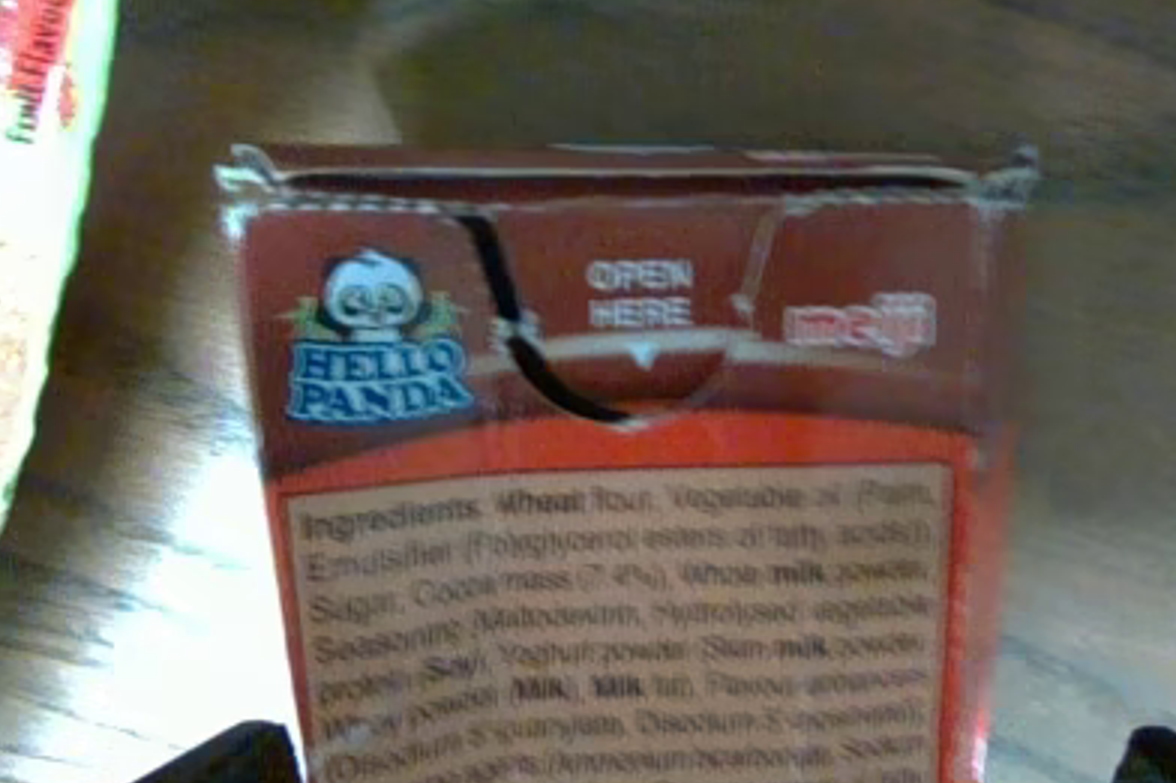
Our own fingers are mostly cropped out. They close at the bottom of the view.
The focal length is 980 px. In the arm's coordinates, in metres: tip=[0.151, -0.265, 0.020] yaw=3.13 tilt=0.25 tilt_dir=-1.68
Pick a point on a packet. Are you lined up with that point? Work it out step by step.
Packet: pixel (634, 361)
Spot straight below the gripper: (689, 778)
Gap right in the image: about -0.004 m
Gap up in the image: about 0.043 m
Image right, in the arm's axes = (cos(yaw), sin(yaw)) = (cos(3.13), sin(3.13)) = (-1.000, 0.012)
Image up, in the arm's axes = (-sin(yaw), cos(yaw)) = (-0.012, -1.000)
Move = gap right * image right + gap up * image up = -0.004 * (-1.000, 0.012) + 0.043 * (-0.012, -1.000) = (0.003, -0.043) m
Goal = tip + move = (0.151, -0.265) + (0.003, -0.043) = (0.154, -0.308) m
Distance to move = sqrt(0.003^2 + (-0.043)^2) = 0.043 m
Lined up (within 0.02 m)? 0.043 >= 0.02, so no
